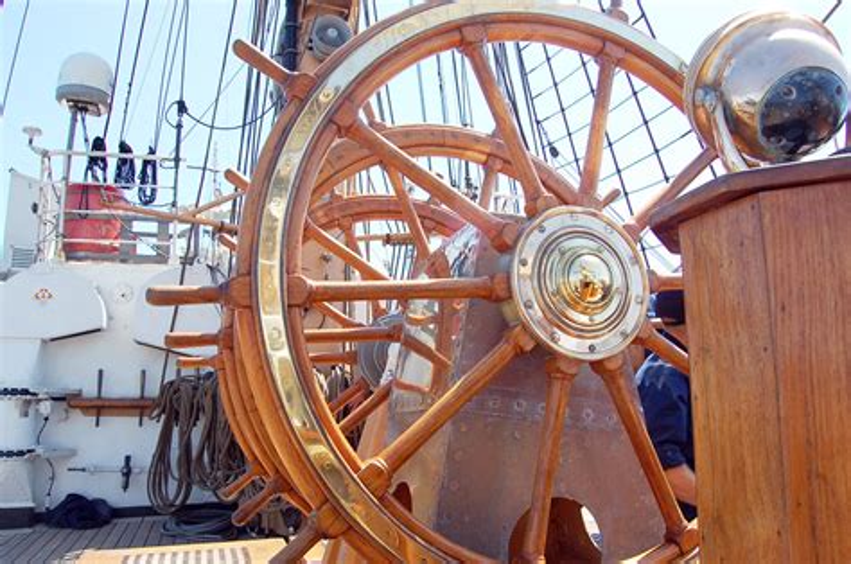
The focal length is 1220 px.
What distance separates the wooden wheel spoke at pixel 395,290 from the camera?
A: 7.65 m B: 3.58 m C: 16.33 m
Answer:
B
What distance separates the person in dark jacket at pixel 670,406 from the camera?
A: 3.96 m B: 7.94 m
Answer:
A
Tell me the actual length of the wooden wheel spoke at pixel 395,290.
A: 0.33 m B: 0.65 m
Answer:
B
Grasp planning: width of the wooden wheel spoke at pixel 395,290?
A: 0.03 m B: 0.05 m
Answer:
B
